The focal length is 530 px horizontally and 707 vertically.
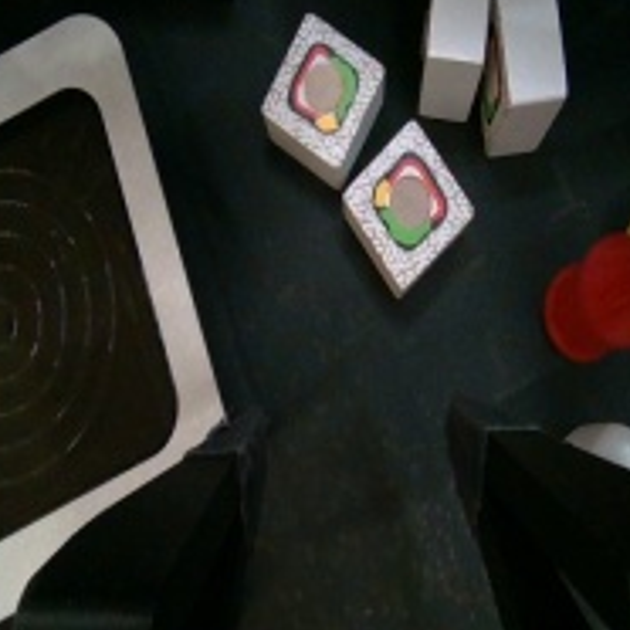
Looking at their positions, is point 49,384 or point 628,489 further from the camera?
point 49,384

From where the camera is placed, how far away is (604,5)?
238mm

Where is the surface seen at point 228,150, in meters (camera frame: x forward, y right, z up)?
(0.243, -0.038, 0.055)

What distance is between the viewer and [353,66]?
219mm

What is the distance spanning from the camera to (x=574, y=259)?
8.70 inches

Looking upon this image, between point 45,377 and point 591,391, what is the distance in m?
0.217

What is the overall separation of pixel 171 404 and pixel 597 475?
150 mm

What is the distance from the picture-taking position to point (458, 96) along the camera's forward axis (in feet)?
0.720

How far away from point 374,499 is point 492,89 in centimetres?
13.1

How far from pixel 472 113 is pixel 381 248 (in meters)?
0.069

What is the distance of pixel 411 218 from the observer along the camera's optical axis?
208 mm

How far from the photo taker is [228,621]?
0.355ft

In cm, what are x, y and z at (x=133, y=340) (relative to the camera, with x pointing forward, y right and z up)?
(20.4, -6.9, -0.7)

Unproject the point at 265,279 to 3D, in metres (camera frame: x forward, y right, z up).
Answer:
(0.231, -0.021, 0.011)

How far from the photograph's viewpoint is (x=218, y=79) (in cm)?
25.0

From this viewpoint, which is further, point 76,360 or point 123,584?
point 76,360

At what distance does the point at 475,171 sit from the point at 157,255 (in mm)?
135

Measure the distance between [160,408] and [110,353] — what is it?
26 mm

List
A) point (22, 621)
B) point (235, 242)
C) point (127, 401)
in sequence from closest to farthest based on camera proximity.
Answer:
point (22, 621) → point (127, 401) → point (235, 242)

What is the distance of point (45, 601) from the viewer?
0.232 ft

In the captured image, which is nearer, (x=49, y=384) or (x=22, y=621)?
(x=22, y=621)

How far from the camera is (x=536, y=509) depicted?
9.3 centimetres

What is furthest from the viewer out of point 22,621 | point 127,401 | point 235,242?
point 235,242
